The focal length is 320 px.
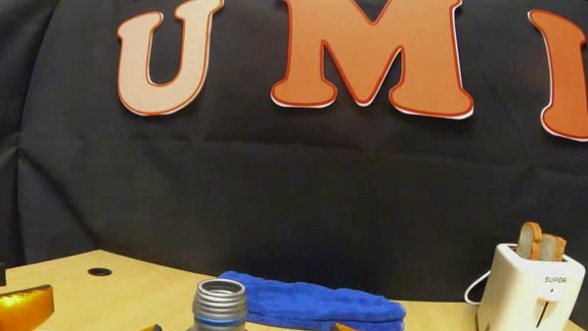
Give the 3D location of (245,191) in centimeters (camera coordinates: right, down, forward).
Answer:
(-9.3, 5.6, 59.7)

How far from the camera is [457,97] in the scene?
0.494 m

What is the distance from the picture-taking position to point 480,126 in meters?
0.489

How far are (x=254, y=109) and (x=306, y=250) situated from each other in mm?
318

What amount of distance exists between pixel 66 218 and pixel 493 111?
0.999 meters

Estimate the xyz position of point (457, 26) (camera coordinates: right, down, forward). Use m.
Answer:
(0.328, -0.309, 0.497)

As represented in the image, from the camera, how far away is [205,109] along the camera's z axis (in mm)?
599

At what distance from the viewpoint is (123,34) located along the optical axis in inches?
25.64

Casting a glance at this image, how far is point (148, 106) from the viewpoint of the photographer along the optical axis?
61.9 centimetres

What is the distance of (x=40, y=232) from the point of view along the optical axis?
0.629 meters

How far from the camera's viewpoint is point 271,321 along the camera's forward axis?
17.59 inches

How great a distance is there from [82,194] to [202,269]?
38.2 centimetres

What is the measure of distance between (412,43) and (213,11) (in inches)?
16.23

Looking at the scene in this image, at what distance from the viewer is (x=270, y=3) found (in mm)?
574

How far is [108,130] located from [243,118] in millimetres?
344

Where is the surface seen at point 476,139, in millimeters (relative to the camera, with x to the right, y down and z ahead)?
(329, -60, 493)

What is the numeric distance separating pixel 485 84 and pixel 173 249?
2.433ft

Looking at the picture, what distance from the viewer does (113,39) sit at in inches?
26.42
